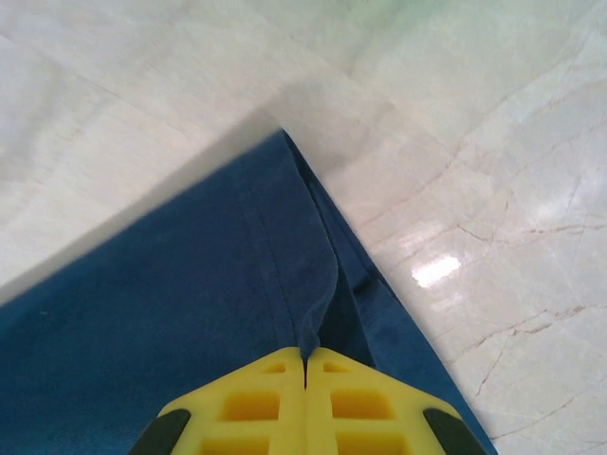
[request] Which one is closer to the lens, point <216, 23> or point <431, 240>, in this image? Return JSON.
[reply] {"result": "point <216, 23>"}
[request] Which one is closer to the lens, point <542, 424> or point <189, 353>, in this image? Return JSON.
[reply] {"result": "point <189, 353>"}
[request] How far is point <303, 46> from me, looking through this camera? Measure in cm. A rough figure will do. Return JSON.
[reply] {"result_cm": 15}
